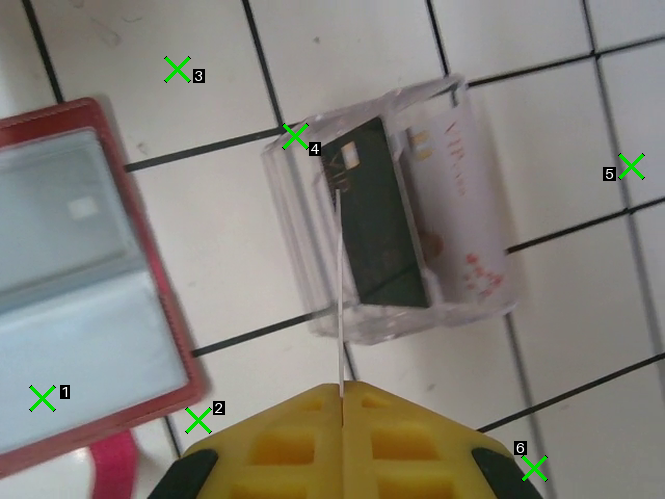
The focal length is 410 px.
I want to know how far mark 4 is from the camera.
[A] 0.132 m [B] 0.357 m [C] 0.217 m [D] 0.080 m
C
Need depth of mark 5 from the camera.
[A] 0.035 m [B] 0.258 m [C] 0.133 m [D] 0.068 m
B
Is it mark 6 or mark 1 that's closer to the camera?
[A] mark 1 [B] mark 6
A
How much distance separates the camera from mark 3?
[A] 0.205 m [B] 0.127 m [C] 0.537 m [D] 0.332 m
A
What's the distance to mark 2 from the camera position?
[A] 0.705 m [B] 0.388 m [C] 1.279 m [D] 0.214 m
D
